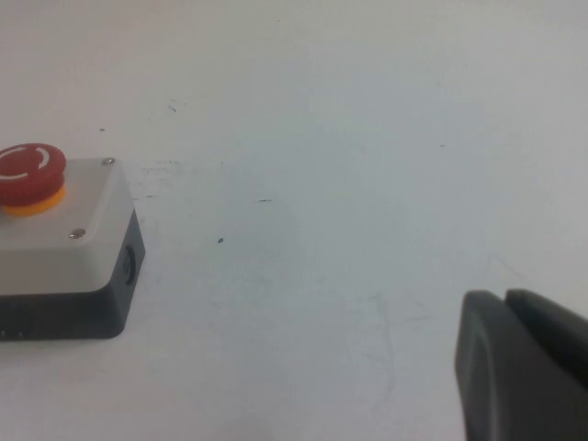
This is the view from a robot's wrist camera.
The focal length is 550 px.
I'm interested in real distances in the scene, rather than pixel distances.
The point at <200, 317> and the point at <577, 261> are 21 cm apart.
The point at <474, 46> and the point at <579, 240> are 29 cm apart.
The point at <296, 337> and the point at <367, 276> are 6 cm apart.
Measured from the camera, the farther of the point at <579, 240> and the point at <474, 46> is the point at <474, 46>.
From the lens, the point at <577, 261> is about 32 cm away.
